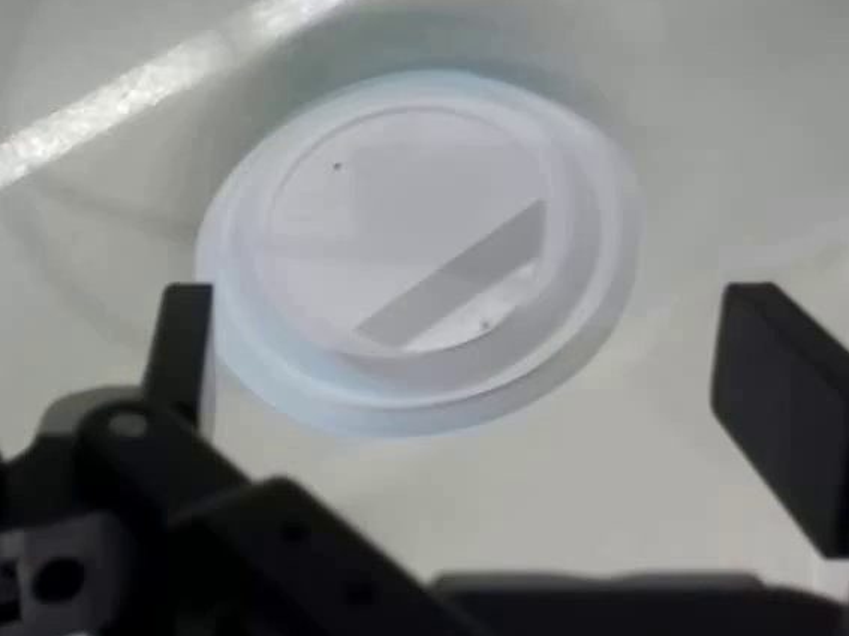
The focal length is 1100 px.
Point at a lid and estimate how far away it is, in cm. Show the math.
Pixel: (420, 235)
Edges: (198, 253), (637, 253)
Span in the image = 637 - 198 = 439 px
True span: about 9.9 cm
Distance from the camera = focal length * true span / span in the image = 1100 * 9.9 / 439 = 24.8 cm
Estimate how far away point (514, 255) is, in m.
0.249
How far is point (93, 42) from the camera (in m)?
0.217
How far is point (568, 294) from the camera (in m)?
0.255
